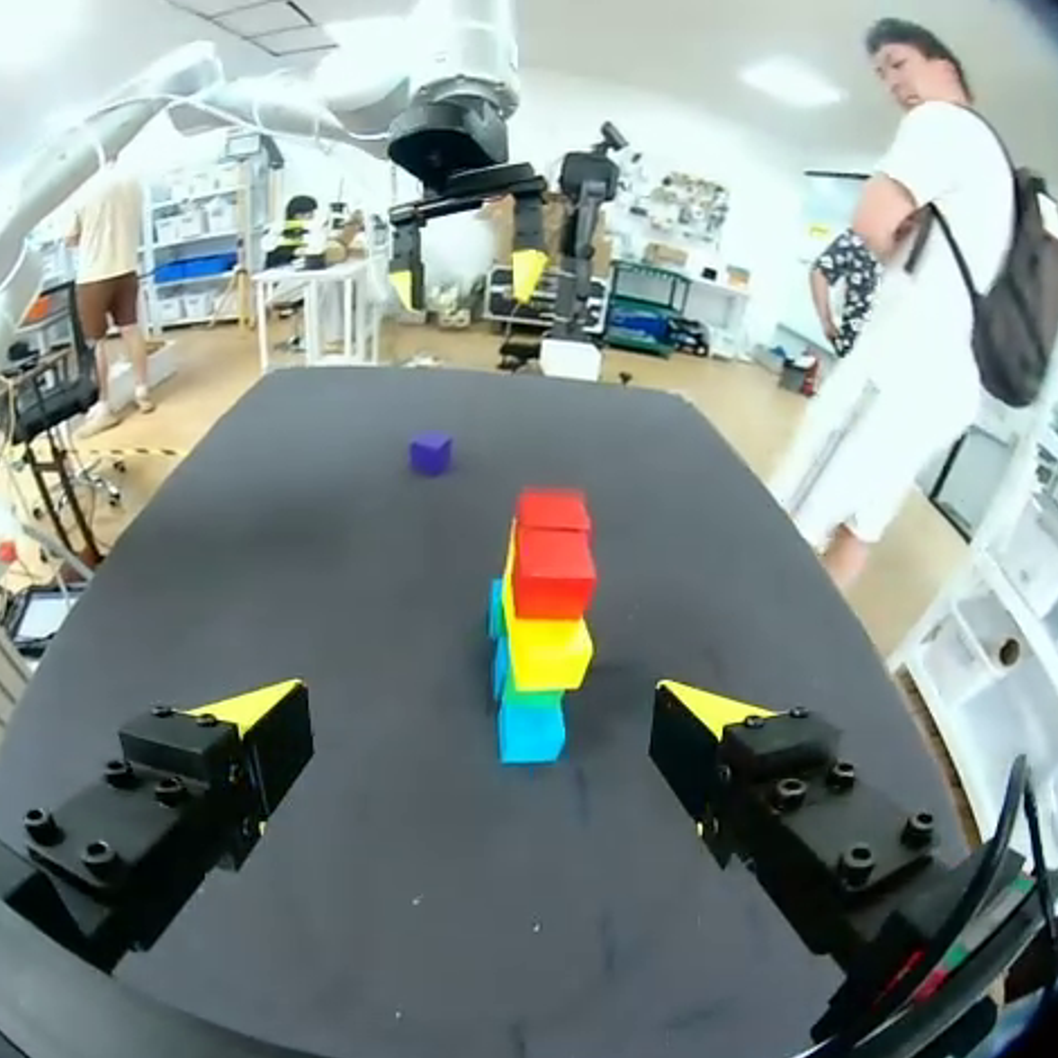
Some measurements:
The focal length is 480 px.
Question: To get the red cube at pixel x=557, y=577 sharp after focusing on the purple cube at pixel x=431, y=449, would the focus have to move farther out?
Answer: no

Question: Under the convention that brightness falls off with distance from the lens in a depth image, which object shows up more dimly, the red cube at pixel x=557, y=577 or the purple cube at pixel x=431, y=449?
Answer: the purple cube

